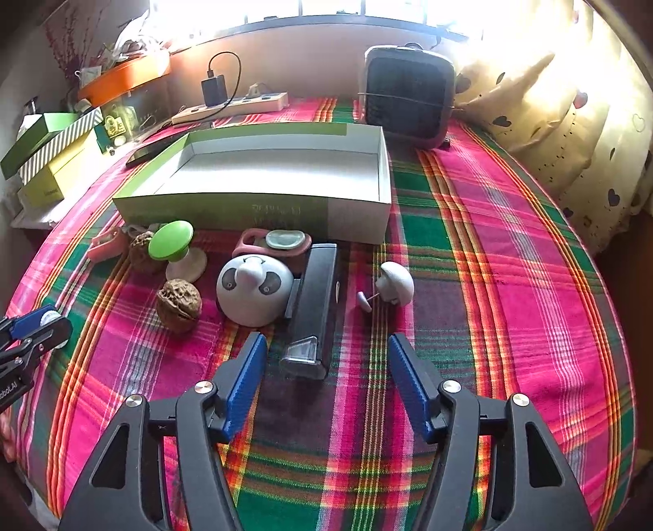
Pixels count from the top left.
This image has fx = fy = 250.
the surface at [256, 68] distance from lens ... 17.4 in
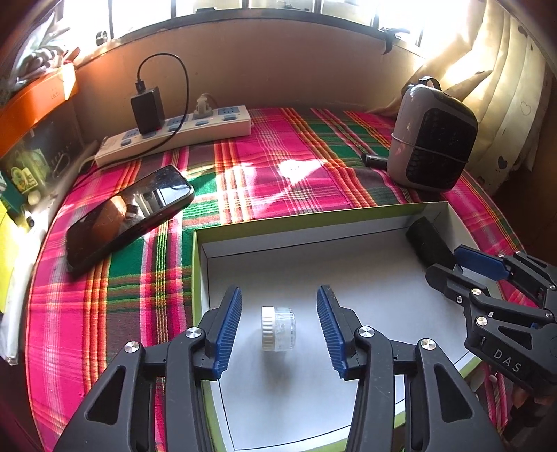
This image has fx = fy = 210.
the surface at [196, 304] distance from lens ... 4.3 in
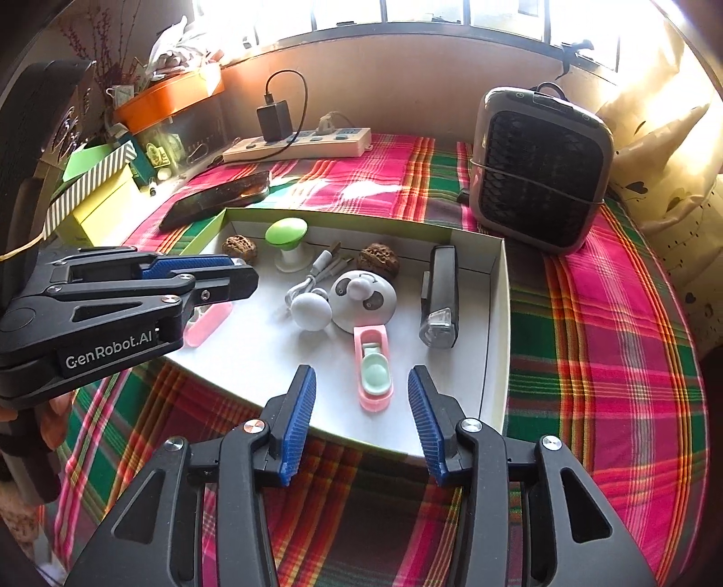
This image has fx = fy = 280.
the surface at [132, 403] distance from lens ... 5.9 in
